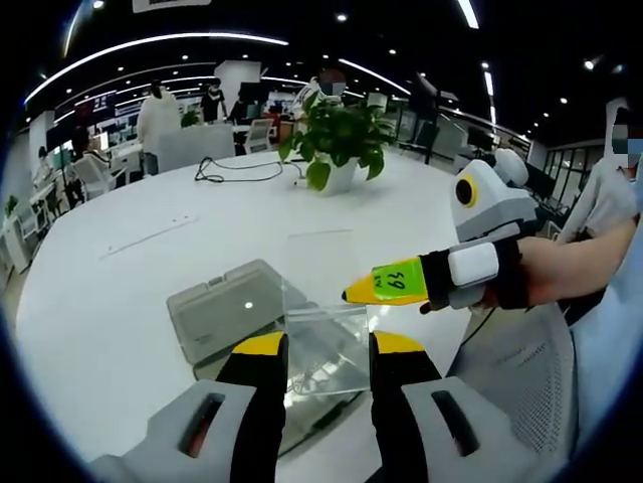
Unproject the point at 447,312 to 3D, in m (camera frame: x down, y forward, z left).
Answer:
(0.122, 0.302, -0.204)

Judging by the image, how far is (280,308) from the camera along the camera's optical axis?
9.87 inches

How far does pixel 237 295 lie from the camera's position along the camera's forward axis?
10.24 inches

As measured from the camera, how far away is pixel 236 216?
480 mm

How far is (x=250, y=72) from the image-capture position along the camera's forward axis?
3.880 metres

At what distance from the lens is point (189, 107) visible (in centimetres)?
388.6

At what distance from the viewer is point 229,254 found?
0.365 m

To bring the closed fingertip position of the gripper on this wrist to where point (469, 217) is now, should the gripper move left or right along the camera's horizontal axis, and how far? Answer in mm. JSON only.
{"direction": "right", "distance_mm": 121}

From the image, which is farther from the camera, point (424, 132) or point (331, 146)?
point (424, 132)

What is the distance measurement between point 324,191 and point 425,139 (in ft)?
4.859

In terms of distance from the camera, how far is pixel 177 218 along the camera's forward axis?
0.442 meters

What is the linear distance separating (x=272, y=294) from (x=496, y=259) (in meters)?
0.253

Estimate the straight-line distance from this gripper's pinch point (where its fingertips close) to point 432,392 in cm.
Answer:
7.4

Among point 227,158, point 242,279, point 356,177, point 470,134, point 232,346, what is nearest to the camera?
point 232,346

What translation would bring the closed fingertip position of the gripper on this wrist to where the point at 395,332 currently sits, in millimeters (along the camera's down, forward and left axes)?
(71, 152, -93)

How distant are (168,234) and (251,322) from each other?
0.333 meters

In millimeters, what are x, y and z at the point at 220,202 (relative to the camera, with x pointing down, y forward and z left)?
(-105, 538, 298)

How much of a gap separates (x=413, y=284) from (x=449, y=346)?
0.225 metres

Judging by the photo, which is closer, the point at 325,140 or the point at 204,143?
the point at 325,140

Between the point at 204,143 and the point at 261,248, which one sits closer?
the point at 261,248

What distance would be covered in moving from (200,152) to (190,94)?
528.6cm

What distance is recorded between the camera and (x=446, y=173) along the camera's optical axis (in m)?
1.407

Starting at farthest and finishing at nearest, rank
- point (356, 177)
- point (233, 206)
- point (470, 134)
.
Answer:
point (470, 134) → point (356, 177) → point (233, 206)

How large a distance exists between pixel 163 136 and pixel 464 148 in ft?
18.005

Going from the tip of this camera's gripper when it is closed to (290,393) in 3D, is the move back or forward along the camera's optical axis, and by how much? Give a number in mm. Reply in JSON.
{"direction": "forward", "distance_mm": 66}

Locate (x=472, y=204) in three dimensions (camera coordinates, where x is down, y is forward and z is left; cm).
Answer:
(-3.0, 14.9, -12.5)

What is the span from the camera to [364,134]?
21.06 inches
